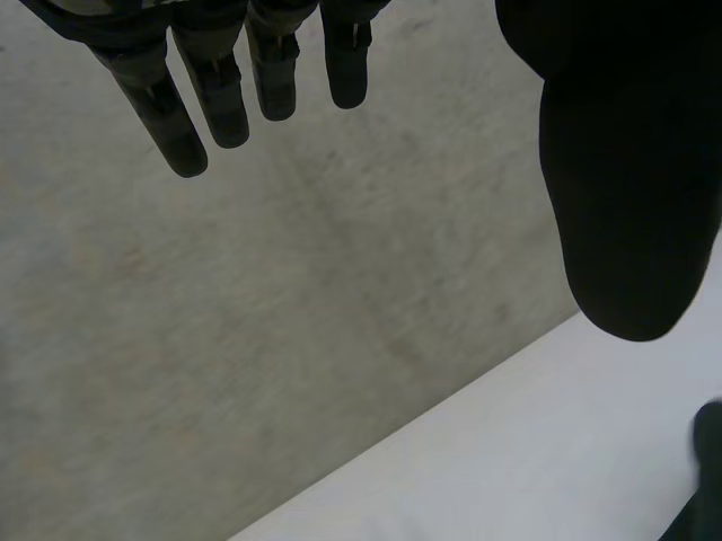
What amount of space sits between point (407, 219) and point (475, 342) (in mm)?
227

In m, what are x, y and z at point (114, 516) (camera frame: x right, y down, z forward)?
(-0.330, 0.324, 0.585)

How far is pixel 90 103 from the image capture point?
2.016 ft

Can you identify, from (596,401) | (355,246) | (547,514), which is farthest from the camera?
(355,246)

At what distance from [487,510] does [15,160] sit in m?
0.733

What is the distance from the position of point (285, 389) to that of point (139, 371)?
7.97 inches

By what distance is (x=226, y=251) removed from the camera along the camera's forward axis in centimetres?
64.2

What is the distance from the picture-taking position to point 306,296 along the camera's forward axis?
0.663m

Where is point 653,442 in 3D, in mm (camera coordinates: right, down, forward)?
(310, 179, 466)

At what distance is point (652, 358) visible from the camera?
58.5cm

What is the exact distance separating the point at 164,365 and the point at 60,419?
0.472 ft

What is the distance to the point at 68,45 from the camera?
61.2 centimetres

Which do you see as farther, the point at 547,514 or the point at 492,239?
the point at 492,239

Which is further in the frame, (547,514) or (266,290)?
(266,290)

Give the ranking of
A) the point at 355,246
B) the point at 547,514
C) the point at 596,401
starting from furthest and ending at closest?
the point at 355,246, the point at 596,401, the point at 547,514

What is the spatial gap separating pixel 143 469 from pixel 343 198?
1.560 feet

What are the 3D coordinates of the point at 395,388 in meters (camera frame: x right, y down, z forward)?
(0.051, 0.176, 0.682)

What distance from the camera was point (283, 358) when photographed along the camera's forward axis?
25.54 inches

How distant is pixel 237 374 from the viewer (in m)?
0.633

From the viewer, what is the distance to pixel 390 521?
50.2cm

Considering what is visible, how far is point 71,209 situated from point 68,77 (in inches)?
7.31

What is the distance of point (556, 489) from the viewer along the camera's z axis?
0.456 meters
